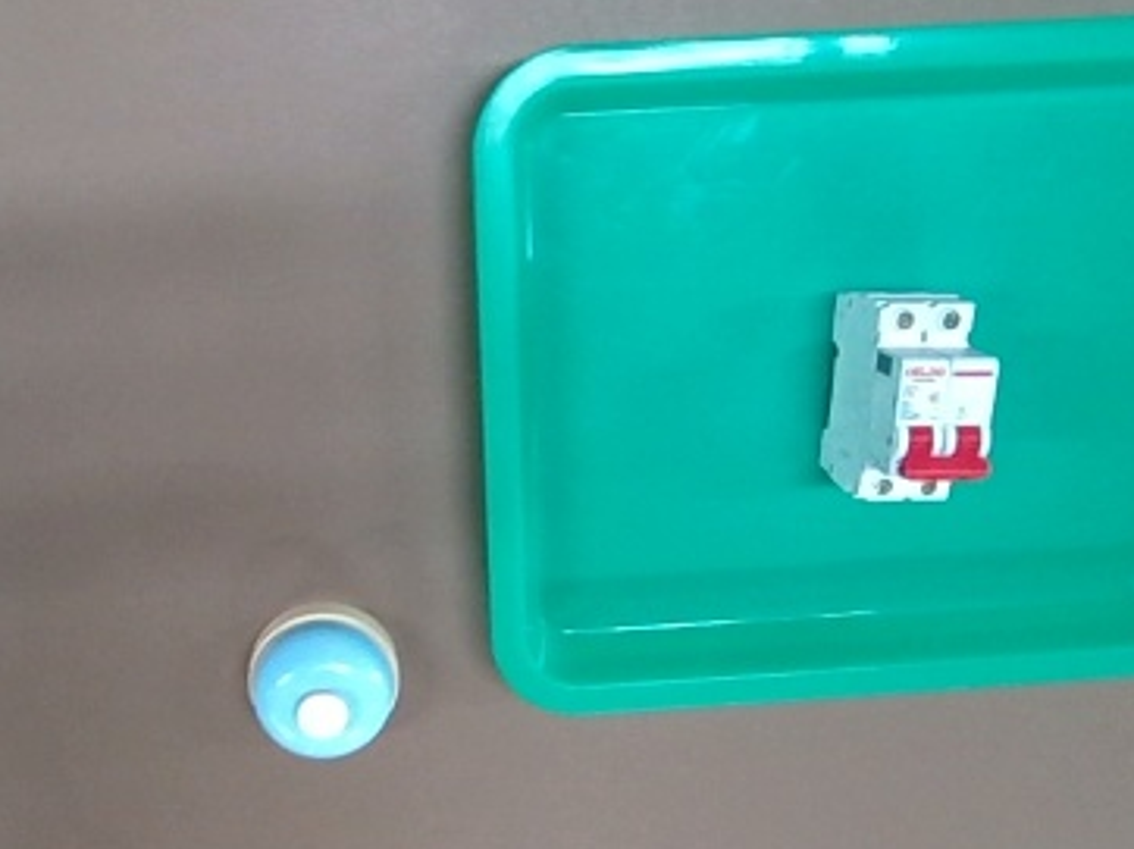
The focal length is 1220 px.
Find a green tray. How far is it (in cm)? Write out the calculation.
Pixel: (1129, 183)
Edges: (913, 28), (947, 685)
Span in pixels = √((947 − 913)² + (685 − 28)²) = 658 px
Real span ≈ 26.7 cm
Depth = focal length × real span / span in pixels = 1220 × 26.7 / 658 = 49.5 cm
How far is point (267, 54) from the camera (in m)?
0.46
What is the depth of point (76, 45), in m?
0.45
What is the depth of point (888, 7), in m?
0.46
